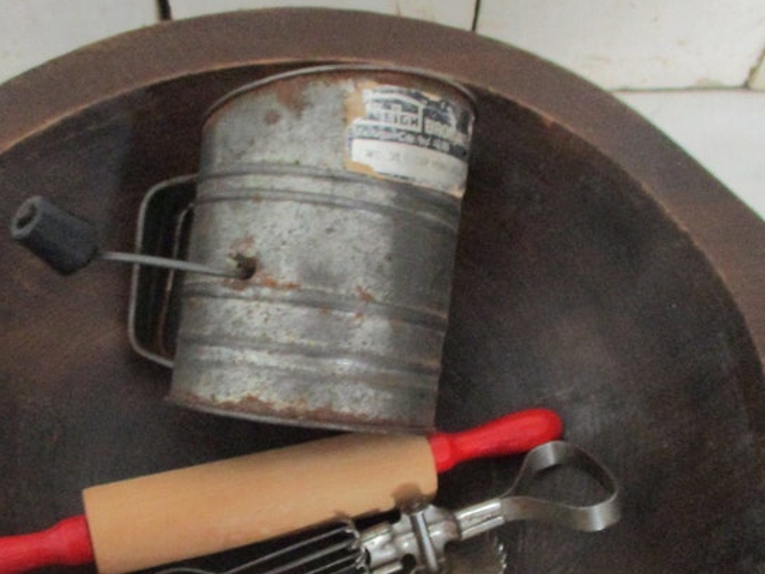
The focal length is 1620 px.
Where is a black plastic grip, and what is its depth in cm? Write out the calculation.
Pixel: (54, 234)
Endpoints: (16, 212), (92, 258)
Size in the image = √((92 − 16)² + (258 − 212)²) = 89 px
Physical size ≈ 2.4 cm
Distance = focal length × physical size ÷ size in the image = 1620 × 2.4 ÷ 89 = 43.7 cm
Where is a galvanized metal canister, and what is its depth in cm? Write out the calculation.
Pixel: (326, 250)
Endpoints: (286, 419), (368, 69)
Size in the image = √((368 − 286)² + (419 − 69)²) = 359 px
Physical size ≈ 10.0 cm
Distance = focal length × physical size ÷ size in the image = 1620 × 10.0 ÷ 359 = 45.1 cm
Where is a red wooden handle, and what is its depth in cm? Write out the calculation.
Pixel: (496, 437)
Endpoints: (433, 453), (561, 420)
Size in the image = √((561 − 433)² + (453 − 420)²) = 132 px
Physical size ≈ 4.1 cm
Distance = focal length × physical size ÷ size in the image = 1620 × 4.1 ÷ 132 = 50.3 cm
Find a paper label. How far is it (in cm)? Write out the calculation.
Pixel: (410, 138)
Endpoints: (350, 117), (468, 158)
Size in the image = √((468 − 350)² + (158 − 117)²) = 125 px
Physical size ≈ 3.5 cm
Distance = focal length × physical size ÷ size in the image = 1620 × 3.5 ÷ 125 = 45.4 cm
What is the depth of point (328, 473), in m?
0.496
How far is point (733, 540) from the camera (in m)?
0.460
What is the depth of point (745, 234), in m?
0.471
